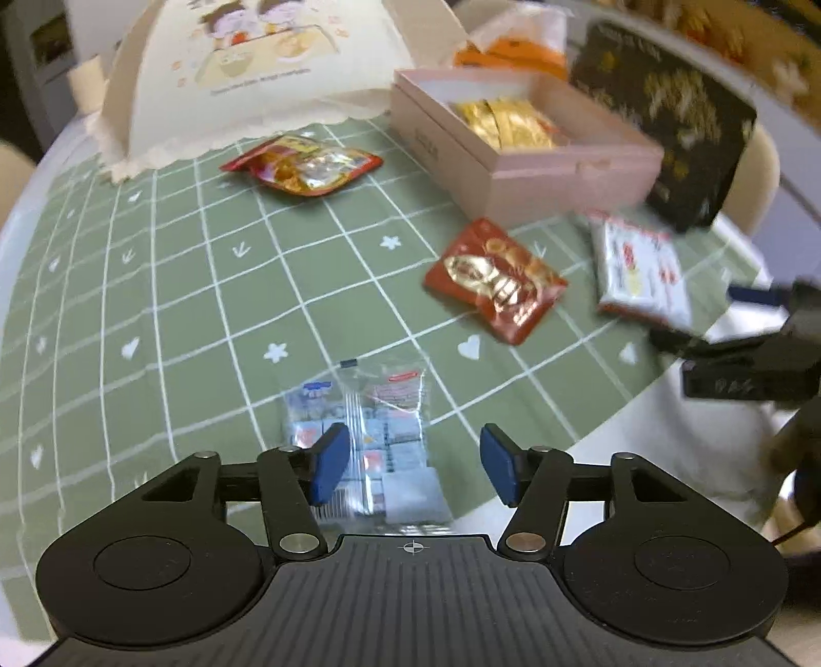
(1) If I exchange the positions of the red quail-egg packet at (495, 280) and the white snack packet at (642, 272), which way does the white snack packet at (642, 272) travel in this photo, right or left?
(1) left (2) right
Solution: (1) left
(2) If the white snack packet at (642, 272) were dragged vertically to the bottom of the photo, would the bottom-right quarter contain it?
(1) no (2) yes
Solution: (2) yes
